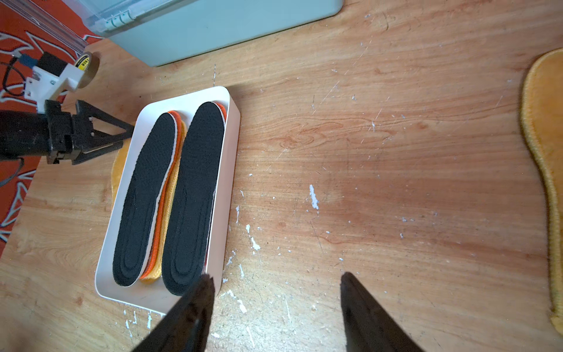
Q1. Give me the depth of point (157,256). Roughly is fine.
A1. approx. 28cm

Q2. Which is nearer to us in this shot, point (173,149) or point (47,253)?
A2. point (173,149)

Q3. What is the depth value of point (477,188)? Roughly is fine.
A3. approx. 18cm

Q4. Would you say point (159,62) or point (230,336) is farther from the camera?
A4. point (159,62)

Q5. the depth at point (50,235)? Roughly is fine.
A5. approx. 41cm

Q6. what's the real distance point (477,188) to point (230,336)
Roughly is fine.
A6. approx. 29cm

Q7. What's the length of the vector from point (50,235) to point (159,62)? Roughly is fine.
A7. approx. 41cm

